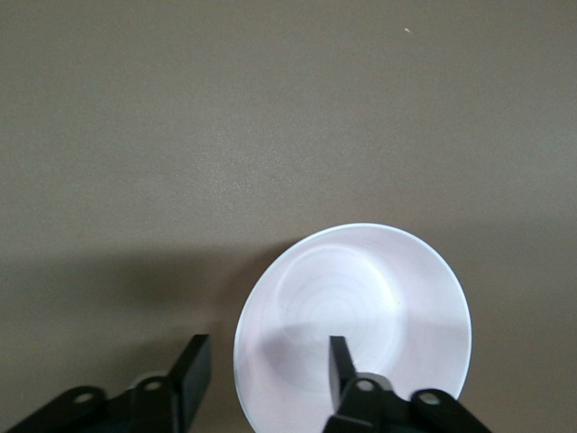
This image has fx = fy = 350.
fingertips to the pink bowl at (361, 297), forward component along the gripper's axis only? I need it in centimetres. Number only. 4.0
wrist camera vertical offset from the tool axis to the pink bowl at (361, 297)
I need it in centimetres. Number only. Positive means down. -1.4
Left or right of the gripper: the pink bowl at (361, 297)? right
